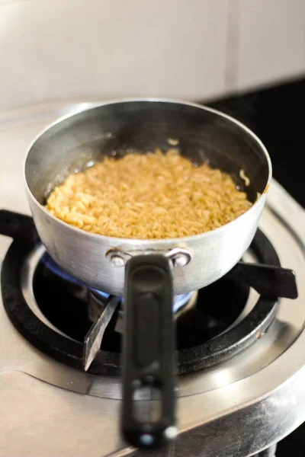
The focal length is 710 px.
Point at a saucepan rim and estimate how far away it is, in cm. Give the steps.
Position in the image: (149, 241)
Edges: (25, 180), (270, 175)
Size in pixels = √((270 − 25)² + (180 − 175)²) = 245 px
Actual size ≈ 15.1 cm
Depth = focal length × actual size / size in pixels = 710 × 15.1 / 245 = 43.8 cm
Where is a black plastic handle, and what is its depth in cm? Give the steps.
Position in the image: (149, 353)
Edges: (149, 256), (149, 448)
Size in pixels = 448 − 256 = 192 px
Actual size ≈ 10.7 cm
Depth = focal length × actual size / size in pixels = 710 × 10.7 / 192 = 39.6 cm
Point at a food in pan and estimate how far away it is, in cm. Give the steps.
Position in the image: (148, 196)
Edges: (47, 199), (245, 196)
Size in pixels = √((245 − 47)² + (199 − 196)²) = 198 px
Actual size ≈ 16.1 cm
Depth = focal length × actual size / size in pixels = 710 × 16.1 / 198 = 57.7 cm
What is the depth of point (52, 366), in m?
0.48
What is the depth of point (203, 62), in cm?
80.7
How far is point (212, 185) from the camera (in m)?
0.59
